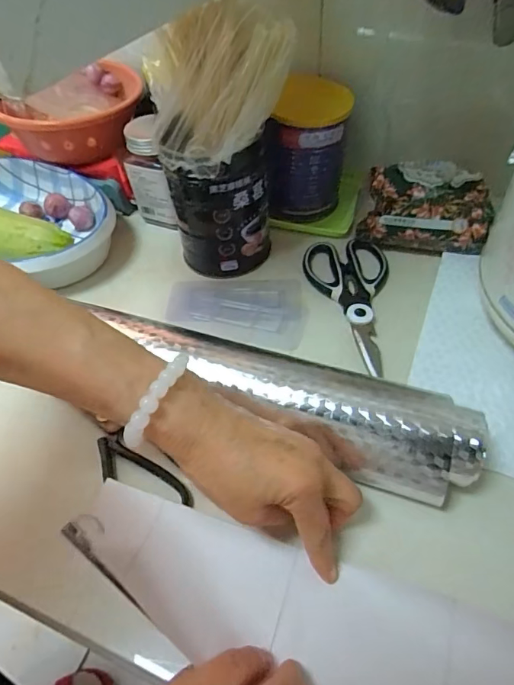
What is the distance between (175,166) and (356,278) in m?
0.21

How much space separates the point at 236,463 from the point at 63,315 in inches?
5.00

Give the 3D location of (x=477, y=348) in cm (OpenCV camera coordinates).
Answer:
(19.9, 0.5, 40.4)

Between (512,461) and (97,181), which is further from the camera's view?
(97,181)

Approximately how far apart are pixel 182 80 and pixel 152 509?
0.36 m

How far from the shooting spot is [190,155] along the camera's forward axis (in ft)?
1.26

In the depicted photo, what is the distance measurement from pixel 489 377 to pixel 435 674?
225 millimetres

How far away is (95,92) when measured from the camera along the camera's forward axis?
594 mm

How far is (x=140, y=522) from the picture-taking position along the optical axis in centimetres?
31.0

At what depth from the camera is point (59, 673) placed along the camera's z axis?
0.88m

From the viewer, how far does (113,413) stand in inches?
10.13

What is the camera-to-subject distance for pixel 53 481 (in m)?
0.34

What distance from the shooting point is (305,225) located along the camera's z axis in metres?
0.54

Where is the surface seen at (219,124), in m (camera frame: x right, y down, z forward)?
(-0.031, -0.178, 0.367)

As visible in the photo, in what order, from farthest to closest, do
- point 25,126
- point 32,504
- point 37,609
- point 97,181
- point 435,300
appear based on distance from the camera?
1. point 97,181
2. point 25,126
3. point 435,300
4. point 32,504
5. point 37,609

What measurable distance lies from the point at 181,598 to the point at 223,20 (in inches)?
17.39

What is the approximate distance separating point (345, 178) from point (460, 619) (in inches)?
20.11

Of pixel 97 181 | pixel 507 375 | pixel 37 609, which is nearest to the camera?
pixel 37 609

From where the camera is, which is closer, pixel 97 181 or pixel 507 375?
pixel 507 375

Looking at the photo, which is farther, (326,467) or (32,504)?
(32,504)

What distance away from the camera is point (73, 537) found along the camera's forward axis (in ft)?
0.82

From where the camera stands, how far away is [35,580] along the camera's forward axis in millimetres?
308

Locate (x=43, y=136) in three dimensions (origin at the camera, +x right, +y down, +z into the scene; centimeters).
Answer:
(-24.5, -23.6, 51.6)
